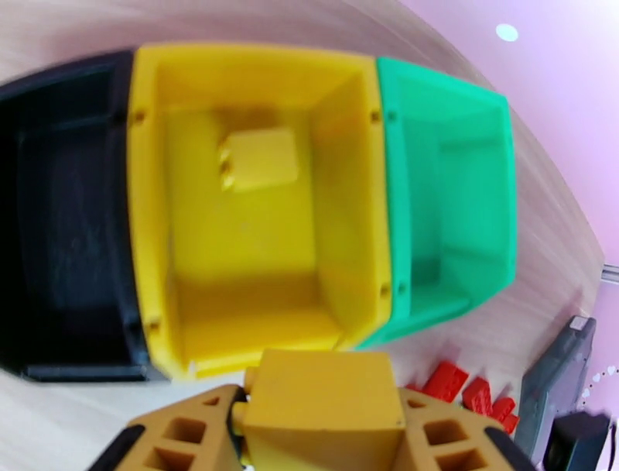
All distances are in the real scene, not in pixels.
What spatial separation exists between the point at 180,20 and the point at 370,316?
237mm

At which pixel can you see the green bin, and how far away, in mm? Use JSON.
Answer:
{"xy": [456, 194], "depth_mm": 249}

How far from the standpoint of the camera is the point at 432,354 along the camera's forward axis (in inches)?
11.48

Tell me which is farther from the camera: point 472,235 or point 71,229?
point 472,235

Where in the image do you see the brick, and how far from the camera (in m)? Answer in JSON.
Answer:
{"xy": [321, 387], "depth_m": 0.079}

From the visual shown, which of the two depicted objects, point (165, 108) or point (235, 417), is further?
point (165, 108)

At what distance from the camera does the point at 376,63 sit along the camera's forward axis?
14.9 centimetres

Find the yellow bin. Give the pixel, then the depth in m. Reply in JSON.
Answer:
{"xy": [147, 194], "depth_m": 0.119}

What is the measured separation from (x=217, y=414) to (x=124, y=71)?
0.444ft

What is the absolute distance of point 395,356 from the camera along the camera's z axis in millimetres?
274

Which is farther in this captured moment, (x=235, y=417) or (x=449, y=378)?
(x=449, y=378)

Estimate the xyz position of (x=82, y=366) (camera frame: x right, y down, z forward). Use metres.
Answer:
(-0.135, 0.073, 0.141)

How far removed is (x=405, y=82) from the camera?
0.16 m

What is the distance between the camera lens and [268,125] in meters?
0.21

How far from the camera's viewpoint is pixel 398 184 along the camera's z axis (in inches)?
6.28

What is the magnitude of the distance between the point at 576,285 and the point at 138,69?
25.98 inches

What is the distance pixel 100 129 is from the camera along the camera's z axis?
168mm

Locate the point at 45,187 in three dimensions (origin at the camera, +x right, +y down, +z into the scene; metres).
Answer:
(-0.180, -0.036, 0.157)

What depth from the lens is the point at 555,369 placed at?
348mm

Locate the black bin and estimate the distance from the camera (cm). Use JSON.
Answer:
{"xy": [62, 232], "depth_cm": 16.6}

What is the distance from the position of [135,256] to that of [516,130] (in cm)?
39.5
